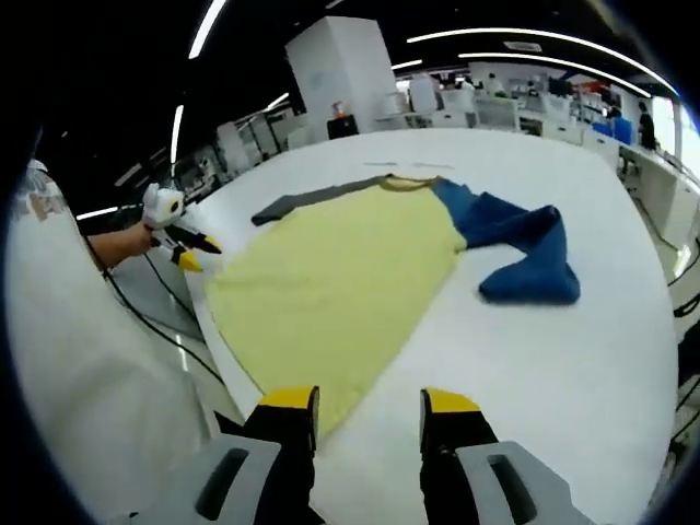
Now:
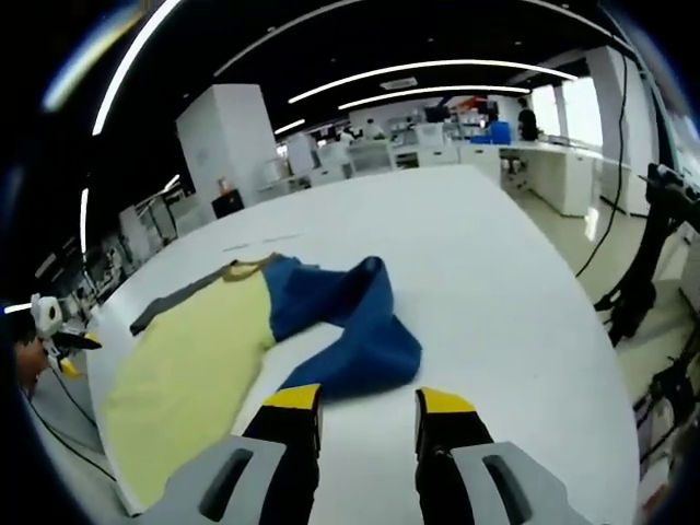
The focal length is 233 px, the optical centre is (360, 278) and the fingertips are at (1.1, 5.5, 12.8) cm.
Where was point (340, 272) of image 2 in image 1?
[523, 210]
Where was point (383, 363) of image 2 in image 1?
[561, 284]
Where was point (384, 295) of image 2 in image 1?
[562, 238]
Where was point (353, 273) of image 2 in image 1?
[538, 214]
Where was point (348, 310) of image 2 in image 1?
[531, 240]
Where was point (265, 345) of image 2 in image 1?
[456, 248]
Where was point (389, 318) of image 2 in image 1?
[564, 256]
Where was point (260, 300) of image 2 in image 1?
[439, 211]
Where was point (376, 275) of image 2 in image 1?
[557, 220]
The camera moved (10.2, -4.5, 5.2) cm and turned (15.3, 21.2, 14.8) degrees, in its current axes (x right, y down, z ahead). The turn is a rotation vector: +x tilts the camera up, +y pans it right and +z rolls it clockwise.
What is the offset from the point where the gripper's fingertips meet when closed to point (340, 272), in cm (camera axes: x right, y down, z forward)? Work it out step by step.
Match in image 1: (523, 210)
Lens distortion: too large to triangulate
Depth by eye ≈ 24.1 cm
Right of the camera = (x - centre x) × depth / focal length = (340 - 360) × 24.1 / 233 = -2.1 cm
Down from the camera = (y - centre y) × depth / focal length = (272 - 278) × 24.1 / 233 = -0.6 cm
From the fingertips = (right, down, depth) - fingertips = (-2.1, -0.6, 24.1) - (1.1, 5.5, 12.8) = (-3.2, -6.1, 11.3) cm
Between the fingers? no
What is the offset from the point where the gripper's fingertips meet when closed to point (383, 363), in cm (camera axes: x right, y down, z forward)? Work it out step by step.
Match in image 1: (561, 284)
Lens distortion: too large to triangulate
Depth by eye ≈ 15.4 cm
Right of the camera ≈ 1.6 cm
Down from the camera ≈ 5.9 cm
From the fingertips = (right, down, depth) - fingertips = (1.6, 5.9, 15.4) - (1.1, 5.5, 12.8) = (0.5, 0.4, 2.6) cm
Between the fingers? no
